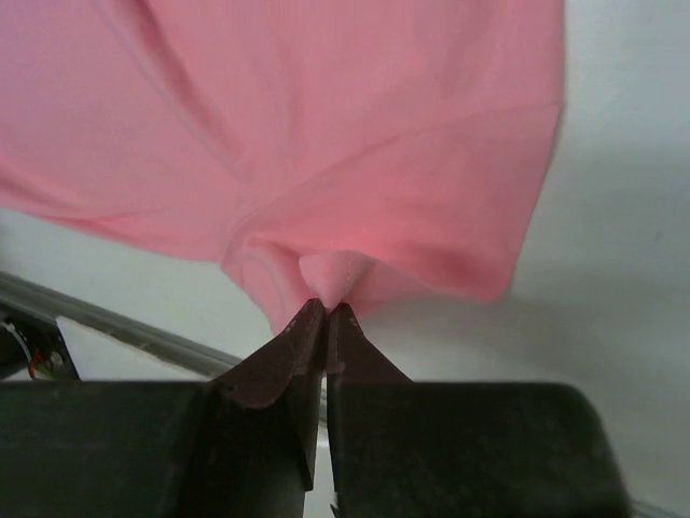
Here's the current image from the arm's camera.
the spot at <99, 134> depth	28.9 centimeters.
the spot at <149, 164> depth from viewpoint	27.5 centimeters.
Euclidean distance the spot at <140, 181> to the spot at <204, 241>	6.1 centimeters.
